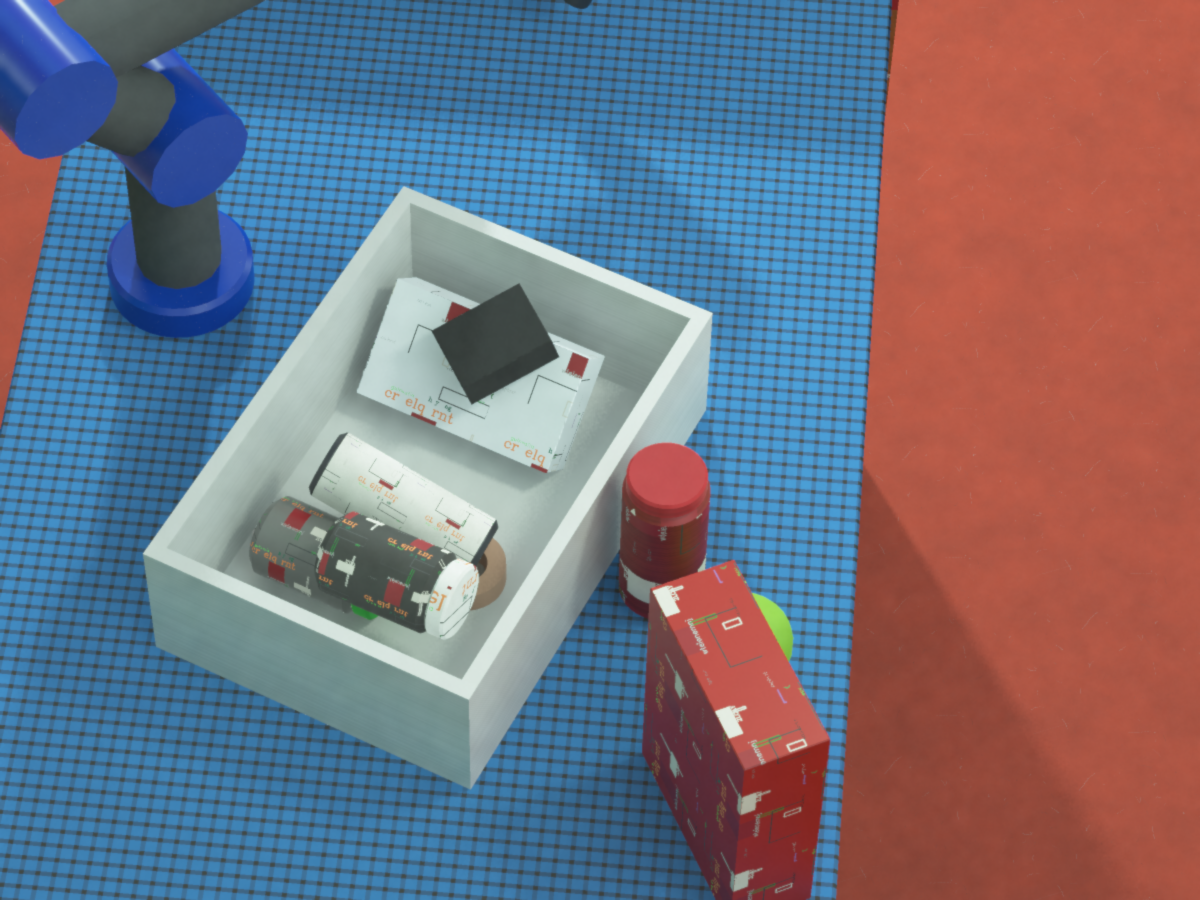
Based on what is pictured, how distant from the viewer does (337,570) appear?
2.704 m

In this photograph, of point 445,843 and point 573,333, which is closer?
point 445,843

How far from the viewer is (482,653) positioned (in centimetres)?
265.3

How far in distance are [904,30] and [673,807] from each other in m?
1.698

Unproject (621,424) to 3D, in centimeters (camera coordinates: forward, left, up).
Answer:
(291.5, -1.6, 1.9)

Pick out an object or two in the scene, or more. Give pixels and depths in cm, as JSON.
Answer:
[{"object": "jar", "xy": [662, 521], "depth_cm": 271.0}, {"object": "can", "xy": [400, 499], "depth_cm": 276.6}]

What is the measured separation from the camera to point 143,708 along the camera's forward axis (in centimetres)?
276.3

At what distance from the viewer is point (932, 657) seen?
12.276 feet

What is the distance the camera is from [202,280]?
294.7 centimetres

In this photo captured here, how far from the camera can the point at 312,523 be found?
278.2cm

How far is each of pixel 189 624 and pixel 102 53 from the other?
16.15 inches

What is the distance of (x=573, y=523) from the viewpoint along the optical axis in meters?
2.718

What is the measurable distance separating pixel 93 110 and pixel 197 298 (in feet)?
0.913

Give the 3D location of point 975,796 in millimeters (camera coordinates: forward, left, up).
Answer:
(3650, -357, -330)

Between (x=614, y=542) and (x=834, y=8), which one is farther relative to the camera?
(x=834, y=8)

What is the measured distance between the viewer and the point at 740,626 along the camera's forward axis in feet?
8.397

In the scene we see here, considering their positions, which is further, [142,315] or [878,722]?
[878,722]

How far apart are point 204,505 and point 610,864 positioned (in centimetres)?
38.6
